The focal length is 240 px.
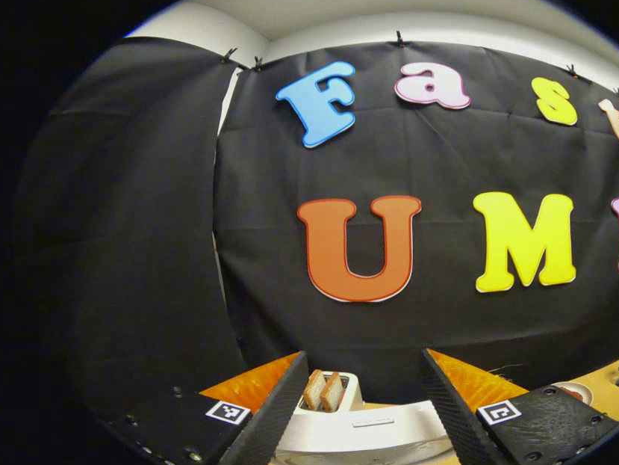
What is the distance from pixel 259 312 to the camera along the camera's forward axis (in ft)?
2.113

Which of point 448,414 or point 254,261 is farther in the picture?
point 254,261

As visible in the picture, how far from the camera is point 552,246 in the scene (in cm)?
37.9

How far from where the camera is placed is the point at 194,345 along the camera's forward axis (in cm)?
53.3

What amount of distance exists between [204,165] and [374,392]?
880mm

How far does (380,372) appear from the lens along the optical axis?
50.9 cm

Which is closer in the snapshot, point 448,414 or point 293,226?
point 448,414

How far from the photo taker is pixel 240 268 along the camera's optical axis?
656mm

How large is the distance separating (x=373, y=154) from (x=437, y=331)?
0.543 m

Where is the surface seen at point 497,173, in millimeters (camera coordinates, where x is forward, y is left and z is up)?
(455, -467, 192)

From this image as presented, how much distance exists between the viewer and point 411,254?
0.527 m

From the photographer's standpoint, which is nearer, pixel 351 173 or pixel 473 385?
pixel 473 385

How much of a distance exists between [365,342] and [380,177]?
18.96 inches

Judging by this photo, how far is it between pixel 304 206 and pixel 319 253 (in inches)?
5.60

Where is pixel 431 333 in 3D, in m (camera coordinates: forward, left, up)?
(0.482, -0.291, -0.284)

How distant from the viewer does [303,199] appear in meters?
0.629

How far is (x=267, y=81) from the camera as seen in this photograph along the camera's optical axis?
0.693 metres

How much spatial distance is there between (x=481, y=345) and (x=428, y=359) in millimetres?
530

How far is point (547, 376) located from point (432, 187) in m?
0.786

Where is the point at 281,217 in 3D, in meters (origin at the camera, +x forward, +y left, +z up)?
(0.644, 0.078, 0.047)

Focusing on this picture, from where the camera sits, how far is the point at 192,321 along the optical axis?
0.551 metres
